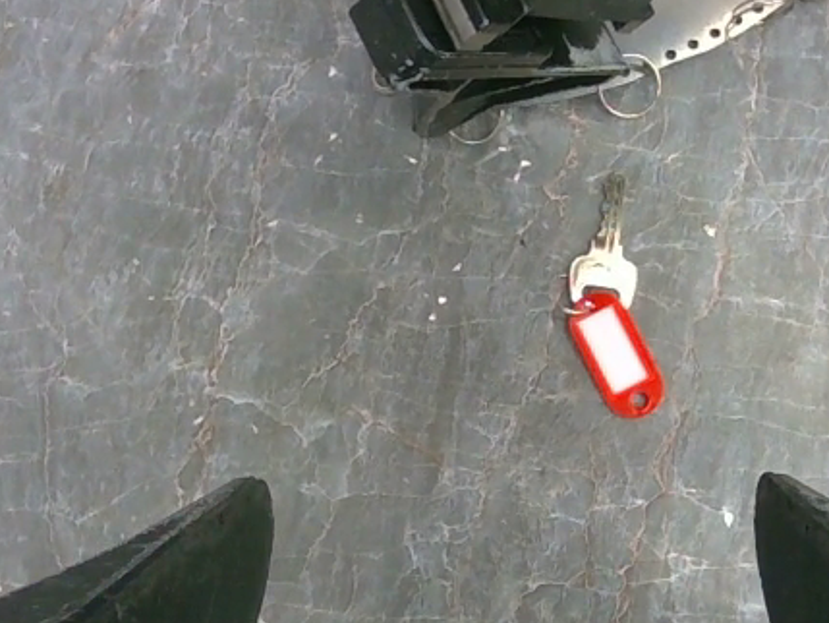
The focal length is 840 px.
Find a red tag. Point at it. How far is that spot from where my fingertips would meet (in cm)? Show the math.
Where the fingertips would meet: pixel (508, 494), depth: about 14.9 cm
Red tag: pixel (605, 337), depth: about 30.5 cm
Forward = object depth - fingertip depth = 30.5 - 14.9 = 15.6 cm
Right of the fingertips: about 3.3 cm
Down from the fingertips: about -3.7 cm
Straight-line distance = sqrt(forward^2 + right^2 + down^2) = sqrt(15.6^2 + 3.3^2 + (-3.7)^2) = 16.4 cm
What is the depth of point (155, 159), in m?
0.323
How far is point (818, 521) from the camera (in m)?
0.119
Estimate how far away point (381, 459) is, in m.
0.309
